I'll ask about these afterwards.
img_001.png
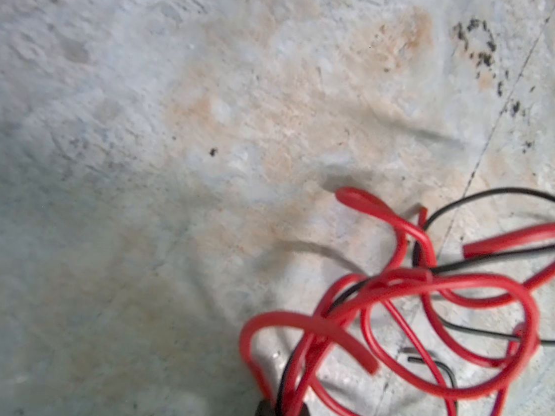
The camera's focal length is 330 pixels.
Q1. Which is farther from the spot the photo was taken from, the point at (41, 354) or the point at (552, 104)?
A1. The point at (552, 104).

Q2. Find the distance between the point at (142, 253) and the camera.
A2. 3.3 inches.

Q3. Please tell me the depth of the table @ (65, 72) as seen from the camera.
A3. 3.0 inches.

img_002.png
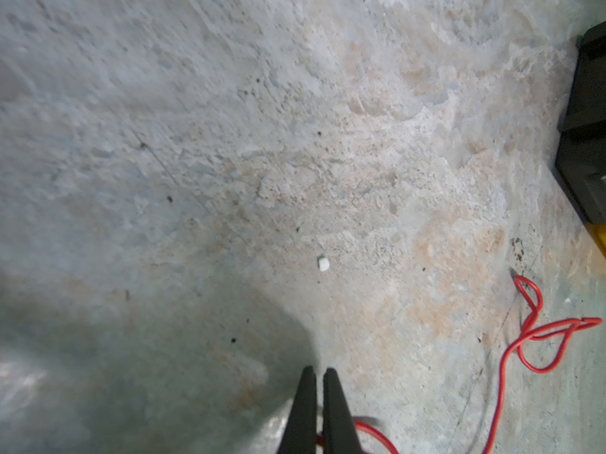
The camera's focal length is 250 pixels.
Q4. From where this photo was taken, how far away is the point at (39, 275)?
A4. 2.6 inches.

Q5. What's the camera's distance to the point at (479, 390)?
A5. 6.0 inches.

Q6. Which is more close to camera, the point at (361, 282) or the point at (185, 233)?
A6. The point at (185, 233).

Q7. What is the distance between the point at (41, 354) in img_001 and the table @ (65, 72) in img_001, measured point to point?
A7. 2.4 inches.

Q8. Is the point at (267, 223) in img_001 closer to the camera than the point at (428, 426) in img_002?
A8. Yep.

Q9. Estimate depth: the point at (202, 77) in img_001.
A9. 3.5 inches.

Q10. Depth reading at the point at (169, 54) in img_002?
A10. 3.1 inches.

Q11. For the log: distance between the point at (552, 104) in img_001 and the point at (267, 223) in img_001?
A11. 5.2 inches.

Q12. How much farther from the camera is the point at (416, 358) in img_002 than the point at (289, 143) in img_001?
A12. 1.1 inches.

